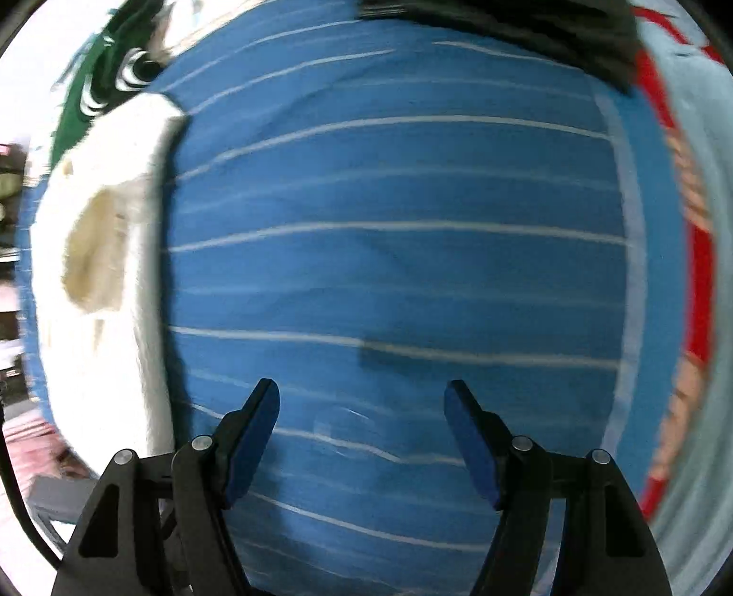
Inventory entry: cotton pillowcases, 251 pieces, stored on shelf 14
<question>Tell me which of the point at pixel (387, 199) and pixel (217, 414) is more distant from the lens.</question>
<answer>pixel (217, 414)</answer>
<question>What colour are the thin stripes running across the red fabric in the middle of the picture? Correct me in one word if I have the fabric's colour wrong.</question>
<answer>Blue</answer>
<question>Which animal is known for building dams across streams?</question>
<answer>The beaver</answer>
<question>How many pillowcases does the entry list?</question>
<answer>251 pieces</answer>
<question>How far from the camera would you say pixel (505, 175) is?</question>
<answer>12.3 cm</answer>
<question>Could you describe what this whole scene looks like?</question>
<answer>The view looks down on a blue fabric surface with thin pale stripes, with two dark gripper fingers reaching in from the bottom. A bulky white cloth item lies on the left, with something green and white above it and a dark item at the top edge. Along the right side there are red and pale grey-blue fabrics.</answer>
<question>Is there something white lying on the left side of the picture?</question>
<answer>Yes, a white cloth item.</answer>
